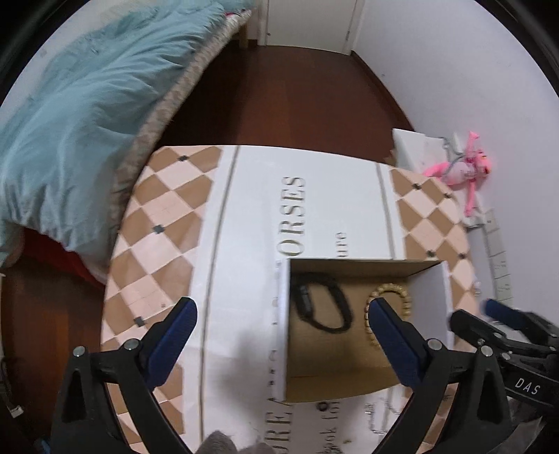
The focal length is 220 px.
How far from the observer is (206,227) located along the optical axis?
25.4cm

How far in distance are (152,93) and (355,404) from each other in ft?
1.99

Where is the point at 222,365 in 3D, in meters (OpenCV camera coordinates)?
(-0.064, 0.139, 0.196)

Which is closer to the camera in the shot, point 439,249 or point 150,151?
point 439,249

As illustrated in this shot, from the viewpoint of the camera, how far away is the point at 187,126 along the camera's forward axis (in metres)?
0.93

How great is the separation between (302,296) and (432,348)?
147mm

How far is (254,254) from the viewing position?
246 millimetres

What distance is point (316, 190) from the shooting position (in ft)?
0.94

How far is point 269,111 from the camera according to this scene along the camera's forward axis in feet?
3.31

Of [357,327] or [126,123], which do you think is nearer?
[357,327]

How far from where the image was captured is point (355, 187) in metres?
0.30

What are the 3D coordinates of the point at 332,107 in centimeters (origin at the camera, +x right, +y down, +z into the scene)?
(30.3, -76.6, 107.4)

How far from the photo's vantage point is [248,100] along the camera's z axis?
1040 mm

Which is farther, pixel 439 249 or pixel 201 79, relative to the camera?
pixel 201 79

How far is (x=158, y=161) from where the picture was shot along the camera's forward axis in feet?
0.94

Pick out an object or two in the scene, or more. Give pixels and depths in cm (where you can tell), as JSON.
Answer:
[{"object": "table", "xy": [164, 224], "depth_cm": 25.1}, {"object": "pink plush toy", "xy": [461, 171]}, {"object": "teal duvet", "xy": [70, 115]}, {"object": "tan bead bracelet", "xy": [393, 289]}, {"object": "open cardboard box", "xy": [285, 324], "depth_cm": 15.3}, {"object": "black wristband", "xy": [322, 307], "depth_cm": 22.6}]

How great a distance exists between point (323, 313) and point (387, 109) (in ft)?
4.97

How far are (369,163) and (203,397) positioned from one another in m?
0.40
